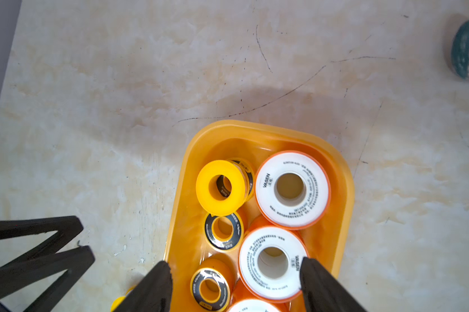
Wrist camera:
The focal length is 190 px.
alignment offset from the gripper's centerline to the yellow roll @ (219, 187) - 22 mm to the left, 38 mm down
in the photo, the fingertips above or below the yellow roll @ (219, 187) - below
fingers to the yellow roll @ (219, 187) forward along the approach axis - 129 mm
